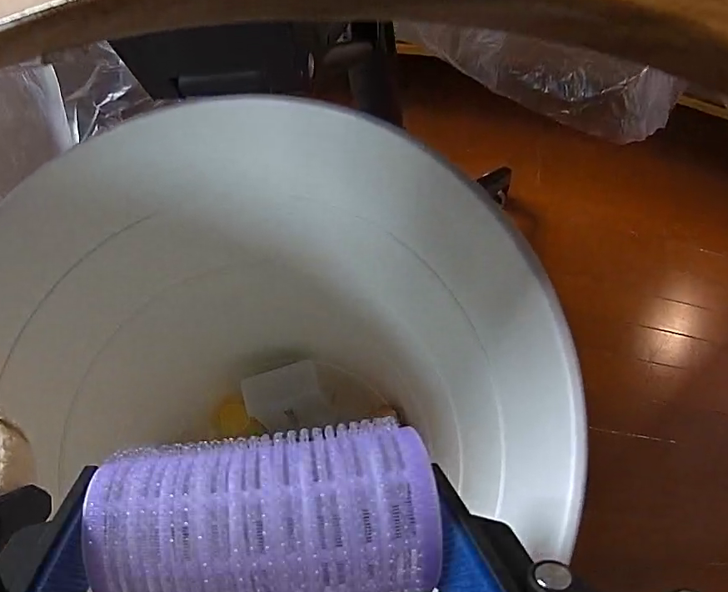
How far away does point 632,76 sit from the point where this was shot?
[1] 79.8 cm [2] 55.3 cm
2
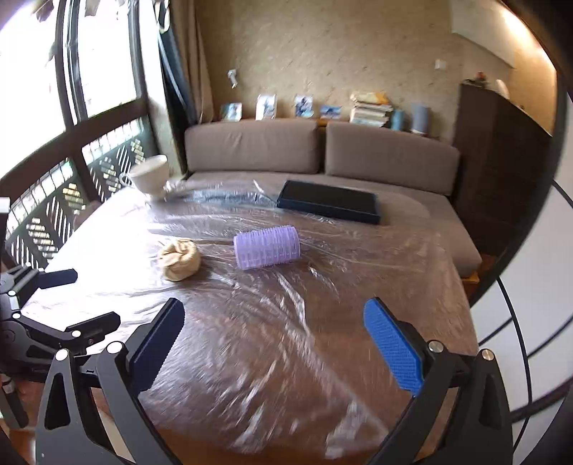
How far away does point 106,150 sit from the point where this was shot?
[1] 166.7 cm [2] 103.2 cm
2
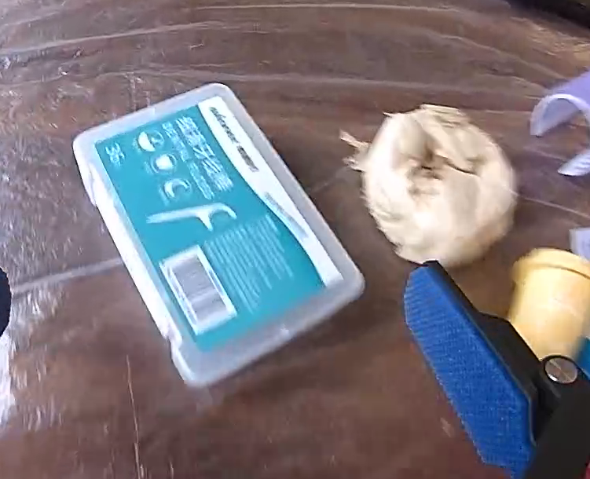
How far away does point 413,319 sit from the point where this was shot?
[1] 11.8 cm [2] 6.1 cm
1
